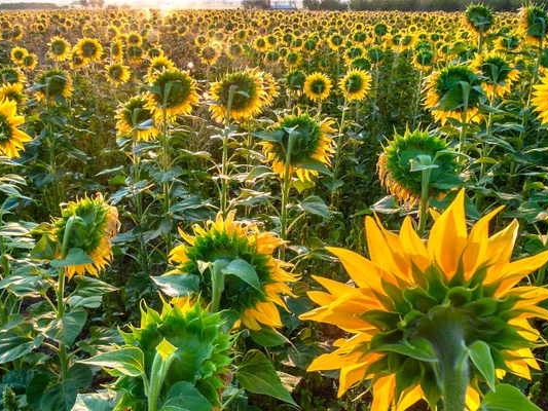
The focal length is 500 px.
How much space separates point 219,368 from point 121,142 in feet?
8.33

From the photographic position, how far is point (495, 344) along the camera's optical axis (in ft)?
1.65

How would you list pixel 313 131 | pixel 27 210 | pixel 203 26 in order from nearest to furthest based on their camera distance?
pixel 313 131 → pixel 27 210 → pixel 203 26

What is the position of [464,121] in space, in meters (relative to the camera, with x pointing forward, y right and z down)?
(2.03, 0.77, -0.34)

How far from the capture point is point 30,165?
380 cm

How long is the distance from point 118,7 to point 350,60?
28.6 metres

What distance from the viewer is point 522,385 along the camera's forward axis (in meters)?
1.67

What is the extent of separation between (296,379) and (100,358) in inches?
33.7

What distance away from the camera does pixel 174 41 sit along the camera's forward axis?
37.4ft

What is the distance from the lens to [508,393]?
0.48m

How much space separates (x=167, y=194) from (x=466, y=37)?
5.97m

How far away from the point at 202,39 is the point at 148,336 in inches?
352

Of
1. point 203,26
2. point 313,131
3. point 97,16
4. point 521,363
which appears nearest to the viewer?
point 521,363

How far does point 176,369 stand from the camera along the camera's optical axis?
2.02 feet

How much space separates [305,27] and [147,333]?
545 inches

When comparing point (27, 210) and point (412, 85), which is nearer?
point (27, 210)

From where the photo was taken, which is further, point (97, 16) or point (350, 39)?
point (97, 16)

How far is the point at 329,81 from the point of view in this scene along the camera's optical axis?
167 inches

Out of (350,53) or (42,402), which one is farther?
(350,53)

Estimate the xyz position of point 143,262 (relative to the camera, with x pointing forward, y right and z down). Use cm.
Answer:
(243, -64, 28)

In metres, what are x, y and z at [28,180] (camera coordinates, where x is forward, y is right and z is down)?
(3.62, -1.80, -0.18)

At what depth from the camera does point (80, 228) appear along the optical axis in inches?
58.1

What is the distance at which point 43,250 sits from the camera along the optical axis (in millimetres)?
1464
